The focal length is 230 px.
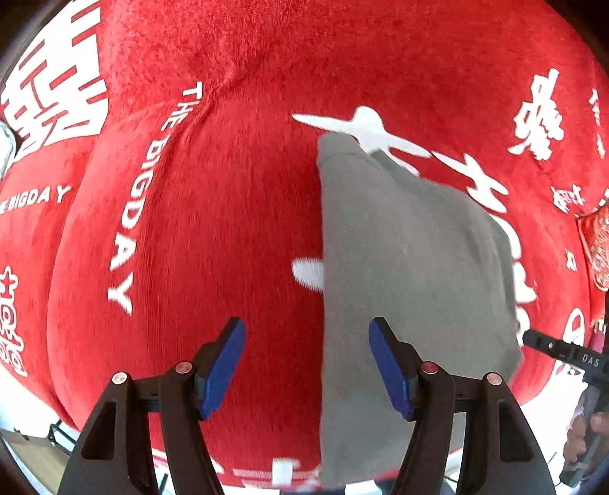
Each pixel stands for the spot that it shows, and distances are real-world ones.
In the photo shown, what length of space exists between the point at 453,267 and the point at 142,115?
0.46m

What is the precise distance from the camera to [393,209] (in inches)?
8.53

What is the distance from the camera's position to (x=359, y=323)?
0.574 ft

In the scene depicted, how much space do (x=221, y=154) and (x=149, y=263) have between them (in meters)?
0.14

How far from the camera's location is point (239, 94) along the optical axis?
25.9cm

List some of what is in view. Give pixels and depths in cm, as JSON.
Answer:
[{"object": "cloth", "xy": [411, 251], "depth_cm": 19.8}]

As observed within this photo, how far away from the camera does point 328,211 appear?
0.21m

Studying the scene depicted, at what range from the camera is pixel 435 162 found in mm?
308

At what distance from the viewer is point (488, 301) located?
0.20 metres

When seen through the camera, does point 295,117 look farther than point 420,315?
Yes

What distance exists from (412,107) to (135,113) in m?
0.45

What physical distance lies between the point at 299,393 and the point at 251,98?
357 mm

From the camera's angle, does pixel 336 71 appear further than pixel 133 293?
Yes

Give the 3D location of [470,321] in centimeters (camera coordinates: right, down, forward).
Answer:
(16.2, 6.0, 18.5)

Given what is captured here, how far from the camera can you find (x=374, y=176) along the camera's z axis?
0.749 feet

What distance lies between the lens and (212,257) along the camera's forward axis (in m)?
0.21

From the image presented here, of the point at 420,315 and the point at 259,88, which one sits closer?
the point at 420,315

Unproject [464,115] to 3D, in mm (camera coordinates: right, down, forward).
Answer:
(282, -256, 286)
